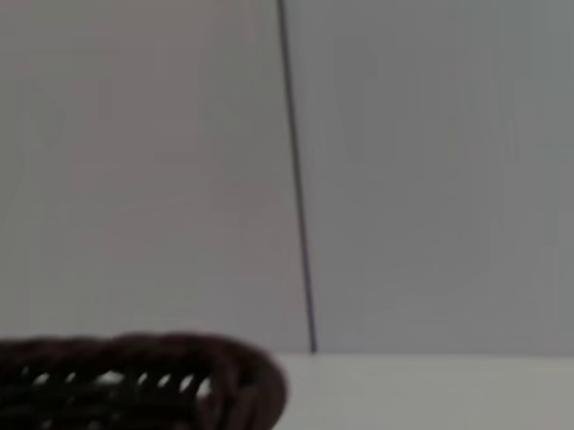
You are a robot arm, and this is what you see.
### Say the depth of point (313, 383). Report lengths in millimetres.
Around 545mm

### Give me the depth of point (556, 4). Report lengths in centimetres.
Around 48.8cm

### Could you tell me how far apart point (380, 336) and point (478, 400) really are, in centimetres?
Around 9.2cm

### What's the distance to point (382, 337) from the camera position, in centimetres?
Around 57.3cm

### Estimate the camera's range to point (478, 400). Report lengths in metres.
Around 0.505m

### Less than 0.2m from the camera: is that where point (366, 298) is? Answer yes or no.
No

